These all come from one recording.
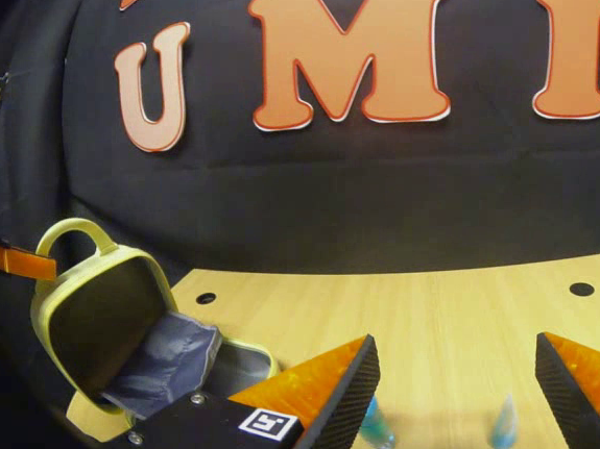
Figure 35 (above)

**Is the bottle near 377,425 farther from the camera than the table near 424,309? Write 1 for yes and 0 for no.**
0

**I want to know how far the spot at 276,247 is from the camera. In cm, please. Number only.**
75.6

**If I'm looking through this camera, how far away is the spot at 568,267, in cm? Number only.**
53.1

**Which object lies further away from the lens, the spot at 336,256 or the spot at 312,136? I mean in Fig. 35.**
spot at 336,256

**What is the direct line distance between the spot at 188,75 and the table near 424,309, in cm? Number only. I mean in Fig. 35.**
69.7

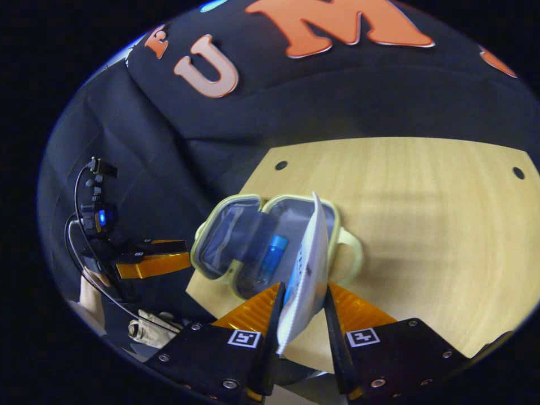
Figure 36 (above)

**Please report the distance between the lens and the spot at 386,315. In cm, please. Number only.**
7.1

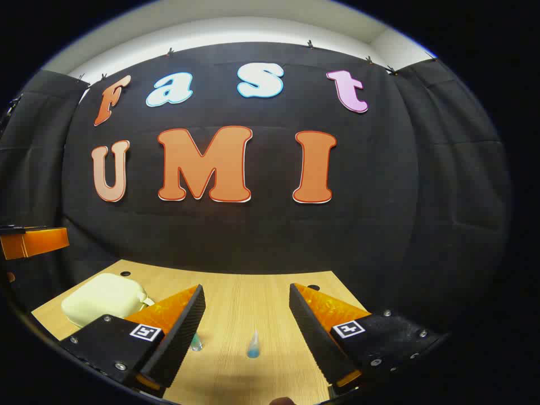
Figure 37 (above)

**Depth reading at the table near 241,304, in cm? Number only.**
49.6

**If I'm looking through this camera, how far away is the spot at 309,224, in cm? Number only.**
69.8

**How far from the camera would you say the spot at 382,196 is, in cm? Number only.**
70.0

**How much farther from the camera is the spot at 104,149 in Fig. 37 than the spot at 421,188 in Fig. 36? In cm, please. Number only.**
19.3

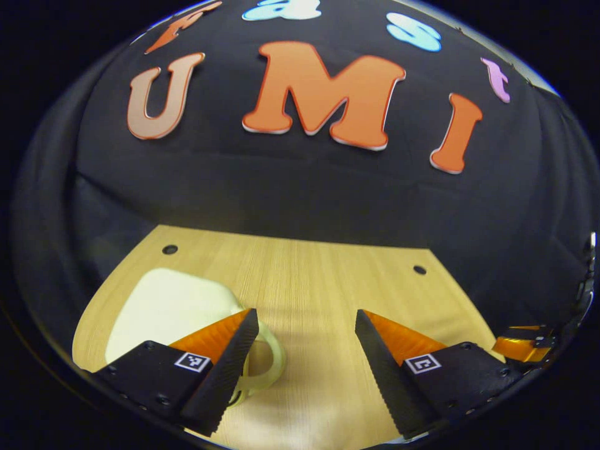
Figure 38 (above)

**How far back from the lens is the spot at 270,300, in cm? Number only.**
41.6

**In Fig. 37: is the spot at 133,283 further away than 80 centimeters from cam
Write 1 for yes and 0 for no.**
0

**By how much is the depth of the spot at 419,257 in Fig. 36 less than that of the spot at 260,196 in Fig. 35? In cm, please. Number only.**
45.4

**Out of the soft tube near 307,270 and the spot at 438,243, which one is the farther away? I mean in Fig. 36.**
spot at 438,243

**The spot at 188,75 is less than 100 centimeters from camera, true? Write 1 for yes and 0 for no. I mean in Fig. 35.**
1

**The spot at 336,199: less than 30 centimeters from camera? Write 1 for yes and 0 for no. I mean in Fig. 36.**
0

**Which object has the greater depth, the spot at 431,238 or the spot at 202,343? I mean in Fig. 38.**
spot at 431,238

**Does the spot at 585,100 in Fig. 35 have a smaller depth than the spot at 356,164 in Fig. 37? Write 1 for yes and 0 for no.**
1

